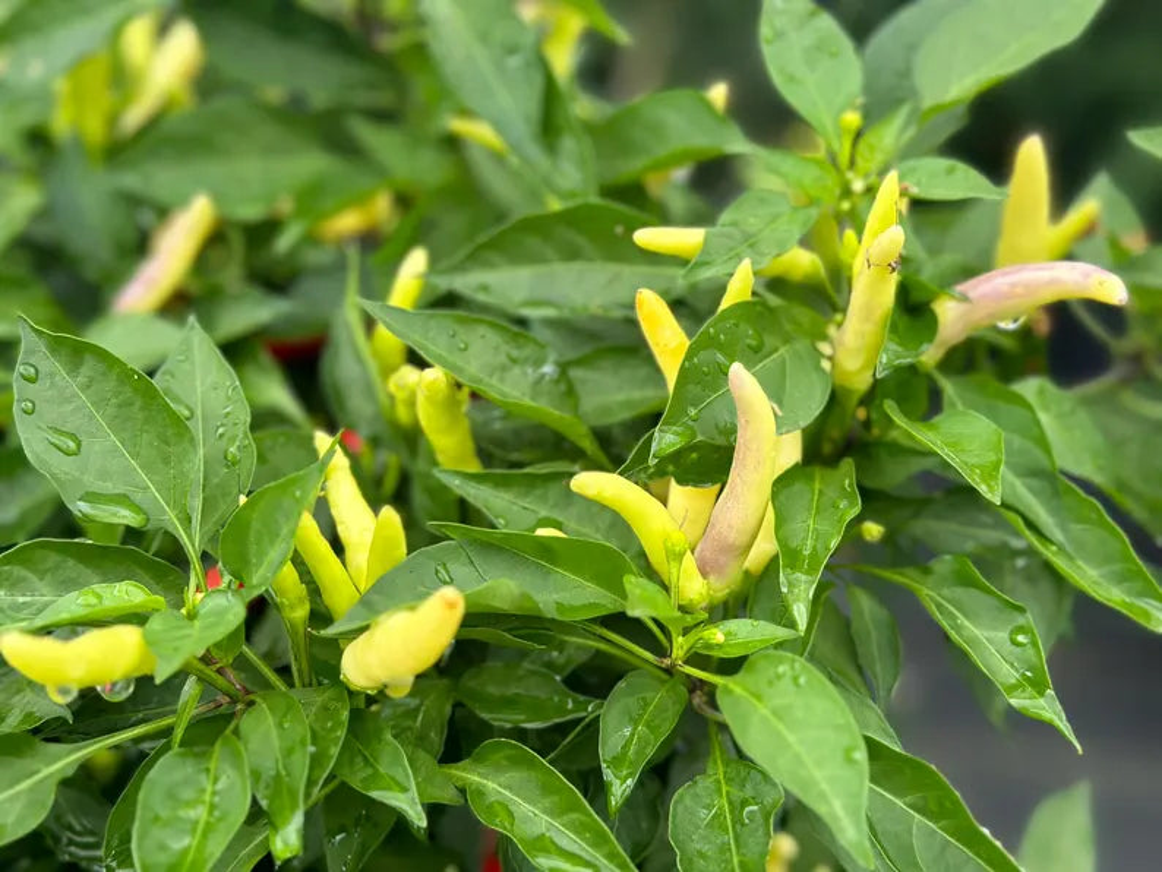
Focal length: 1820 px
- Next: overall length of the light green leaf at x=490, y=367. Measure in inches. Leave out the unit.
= 2.5
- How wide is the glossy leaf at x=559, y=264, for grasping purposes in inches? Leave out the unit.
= 1.0
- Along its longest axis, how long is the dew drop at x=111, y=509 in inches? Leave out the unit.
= 0.6
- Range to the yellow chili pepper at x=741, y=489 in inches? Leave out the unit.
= 14.6
